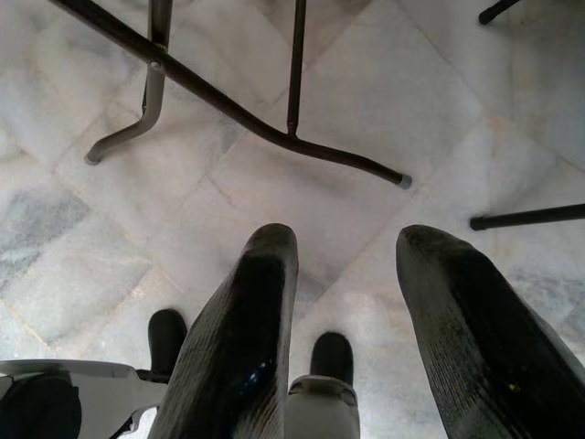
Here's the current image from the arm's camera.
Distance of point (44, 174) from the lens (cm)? About 77 cm
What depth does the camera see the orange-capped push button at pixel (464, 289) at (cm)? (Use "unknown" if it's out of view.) unknown
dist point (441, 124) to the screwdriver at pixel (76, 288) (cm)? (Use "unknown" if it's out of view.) unknown
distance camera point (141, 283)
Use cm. About 69 cm
